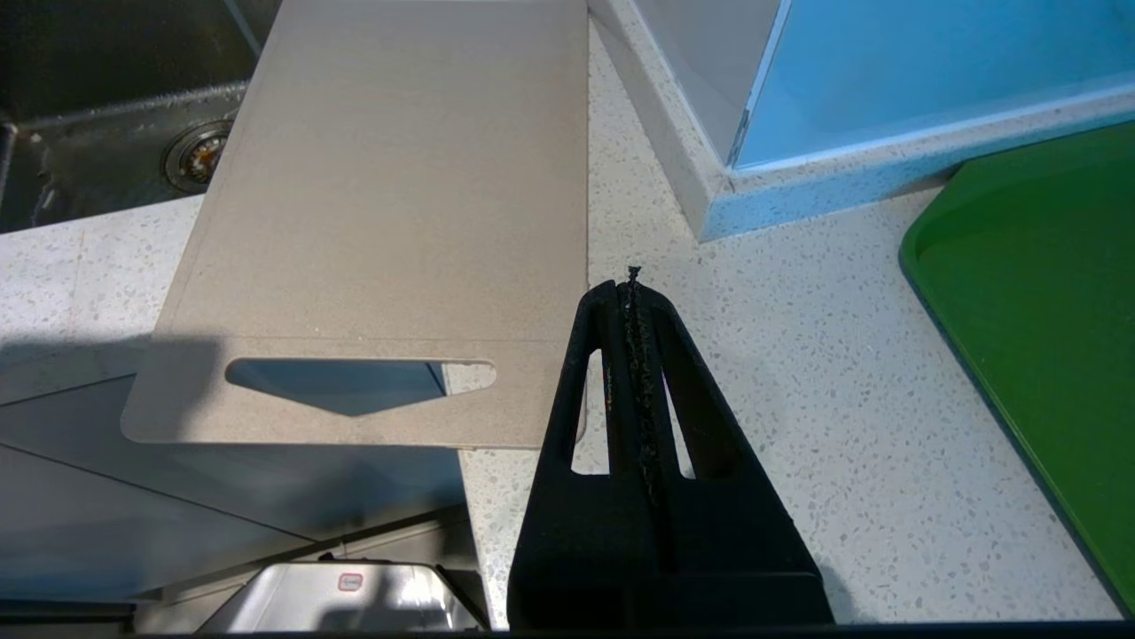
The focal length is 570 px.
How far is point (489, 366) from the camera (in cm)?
31.9
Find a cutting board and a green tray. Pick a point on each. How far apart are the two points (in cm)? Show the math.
Cutting board: at (387, 245), depth ≈ 35.4 cm
Green tray: at (1018, 245), depth ≈ 35.2 cm
Gap in the image plane ≈ 39.5 cm
Depth gap = 35.4 - 35.2 = 0.2 cm
Distance = sqrt(gap in the image plane^2 + depth gap^2) = sqrt(39.5^2 + 0.2^2) = 39.5 cm
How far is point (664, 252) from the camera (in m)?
0.35
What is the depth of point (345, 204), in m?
0.37
